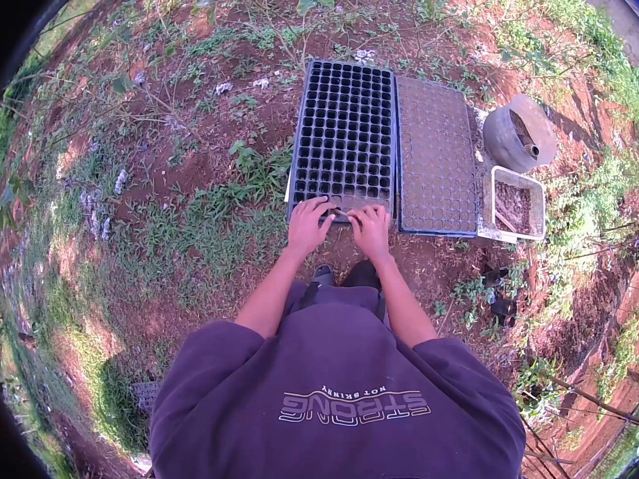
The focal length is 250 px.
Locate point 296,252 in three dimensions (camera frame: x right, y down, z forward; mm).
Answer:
(-47, 28, 504)

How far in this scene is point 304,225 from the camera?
20.46 inches

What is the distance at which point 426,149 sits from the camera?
643 millimetres

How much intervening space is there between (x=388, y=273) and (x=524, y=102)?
2.482 feet

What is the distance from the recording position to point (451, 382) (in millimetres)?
228

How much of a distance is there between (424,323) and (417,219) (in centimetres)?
33.1

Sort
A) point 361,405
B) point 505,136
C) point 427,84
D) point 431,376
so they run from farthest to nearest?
point 427,84
point 505,136
point 431,376
point 361,405

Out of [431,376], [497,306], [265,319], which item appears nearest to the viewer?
[431,376]

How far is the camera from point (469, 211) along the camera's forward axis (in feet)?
2.102

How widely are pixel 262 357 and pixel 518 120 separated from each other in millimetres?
1049

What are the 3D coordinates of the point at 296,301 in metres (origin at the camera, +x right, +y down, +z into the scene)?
(-0.049, 0.130, 0.504)

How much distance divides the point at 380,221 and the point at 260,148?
1.116 metres

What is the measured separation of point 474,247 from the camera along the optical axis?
1.342 metres

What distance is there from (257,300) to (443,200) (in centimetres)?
56.5

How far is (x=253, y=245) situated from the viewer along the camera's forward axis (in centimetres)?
141.5

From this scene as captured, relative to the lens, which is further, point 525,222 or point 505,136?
point 525,222

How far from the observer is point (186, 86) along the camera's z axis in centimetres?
143.9

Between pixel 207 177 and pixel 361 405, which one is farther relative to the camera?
pixel 207 177

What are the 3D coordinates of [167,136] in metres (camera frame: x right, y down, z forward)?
(-1.208, -0.794, 1.519)

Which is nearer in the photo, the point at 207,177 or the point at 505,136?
the point at 505,136

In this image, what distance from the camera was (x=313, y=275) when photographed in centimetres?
137.8

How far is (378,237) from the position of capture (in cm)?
52.8

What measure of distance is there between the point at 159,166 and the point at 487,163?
1.870m
